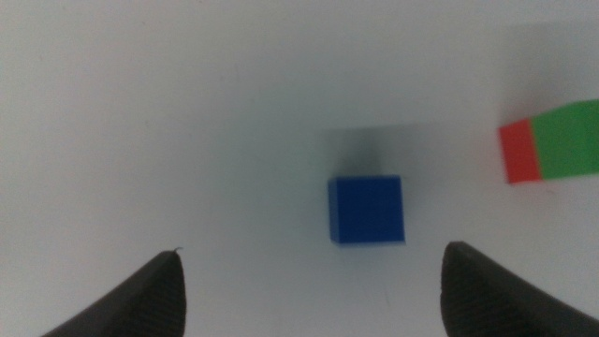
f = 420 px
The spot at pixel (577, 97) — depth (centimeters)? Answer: 40.6 cm, roughly.
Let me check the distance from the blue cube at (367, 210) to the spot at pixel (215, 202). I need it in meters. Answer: Estimated: 0.130 m.
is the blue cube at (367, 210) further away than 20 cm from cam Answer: yes
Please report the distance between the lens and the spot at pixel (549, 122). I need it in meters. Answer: Roughly 0.321 m.
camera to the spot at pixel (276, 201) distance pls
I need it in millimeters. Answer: 369 mm from the camera.
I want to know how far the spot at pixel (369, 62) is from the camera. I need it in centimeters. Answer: 39.3 cm from the camera.
